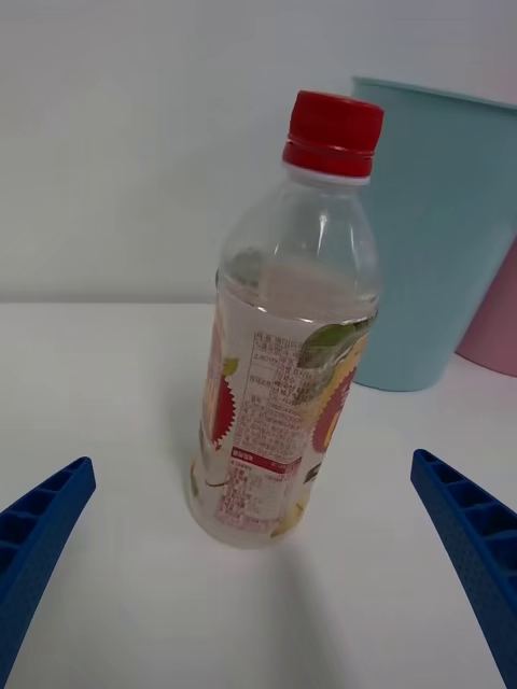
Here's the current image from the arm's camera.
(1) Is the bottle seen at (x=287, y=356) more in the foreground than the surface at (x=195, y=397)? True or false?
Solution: True.
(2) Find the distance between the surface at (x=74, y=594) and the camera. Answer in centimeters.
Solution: 18.5
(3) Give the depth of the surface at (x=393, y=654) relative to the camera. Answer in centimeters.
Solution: 18.3
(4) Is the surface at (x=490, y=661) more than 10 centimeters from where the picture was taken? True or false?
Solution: True.
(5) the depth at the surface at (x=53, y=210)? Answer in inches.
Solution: 14.0
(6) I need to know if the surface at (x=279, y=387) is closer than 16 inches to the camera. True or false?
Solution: True.
